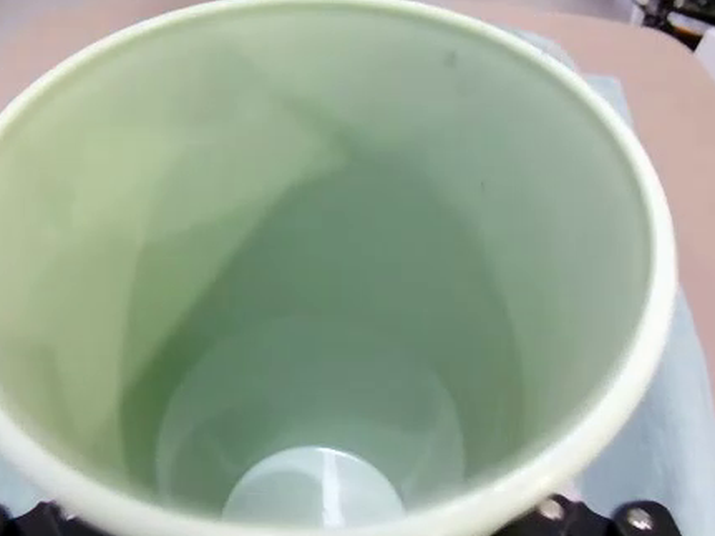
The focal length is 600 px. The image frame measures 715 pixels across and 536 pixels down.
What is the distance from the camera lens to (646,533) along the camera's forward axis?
3.42 inches

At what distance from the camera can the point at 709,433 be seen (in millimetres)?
214

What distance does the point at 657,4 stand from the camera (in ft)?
7.192

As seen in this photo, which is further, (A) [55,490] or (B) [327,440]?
(B) [327,440]

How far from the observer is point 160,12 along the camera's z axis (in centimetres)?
43.6

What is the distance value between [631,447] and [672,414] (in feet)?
0.092

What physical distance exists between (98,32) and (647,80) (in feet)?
1.378

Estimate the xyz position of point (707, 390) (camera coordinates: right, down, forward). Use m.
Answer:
(0.151, 0.053, 0.225)

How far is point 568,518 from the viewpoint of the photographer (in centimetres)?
9.5

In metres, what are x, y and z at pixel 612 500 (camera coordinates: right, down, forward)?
(0.093, 0.083, 0.193)

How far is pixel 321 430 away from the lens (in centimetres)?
16.9

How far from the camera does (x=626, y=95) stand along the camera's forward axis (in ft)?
1.215

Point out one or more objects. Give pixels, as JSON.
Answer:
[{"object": "pale green tumbler", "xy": [312, 331]}]

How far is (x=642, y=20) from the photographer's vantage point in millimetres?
2285

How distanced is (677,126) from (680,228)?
0.100 m

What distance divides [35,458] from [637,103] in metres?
0.403
